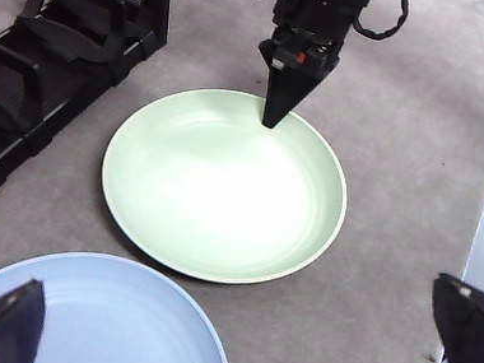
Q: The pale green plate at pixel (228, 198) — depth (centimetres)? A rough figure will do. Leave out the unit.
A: 49
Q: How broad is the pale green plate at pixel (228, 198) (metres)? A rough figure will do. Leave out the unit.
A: 0.20
